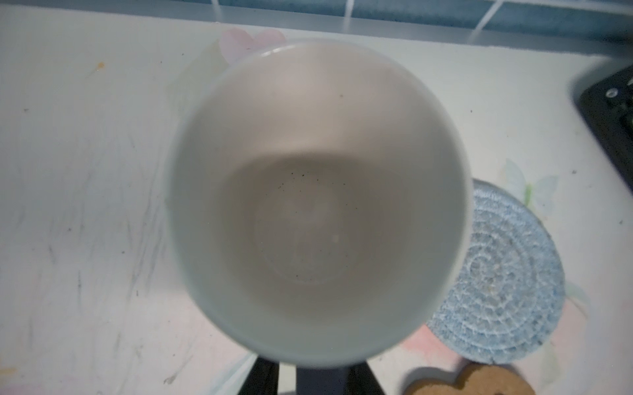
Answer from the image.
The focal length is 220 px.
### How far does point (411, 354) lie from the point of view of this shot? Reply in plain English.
The estimated depth of point (411, 354) from the camera is 14.3cm.

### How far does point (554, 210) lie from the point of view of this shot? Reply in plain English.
The estimated depth of point (554, 210) from the camera is 16.3cm.

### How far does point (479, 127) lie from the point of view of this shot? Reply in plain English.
The estimated depth of point (479, 127) from the camera is 17.3cm.

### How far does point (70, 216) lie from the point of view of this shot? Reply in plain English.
The estimated depth of point (70, 216) from the camera is 15.0cm.

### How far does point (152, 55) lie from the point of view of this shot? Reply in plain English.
The estimated depth of point (152, 55) from the camera is 17.3cm.

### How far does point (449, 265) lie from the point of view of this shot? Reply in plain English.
The estimated depth of point (449, 265) from the camera is 6.2cm.

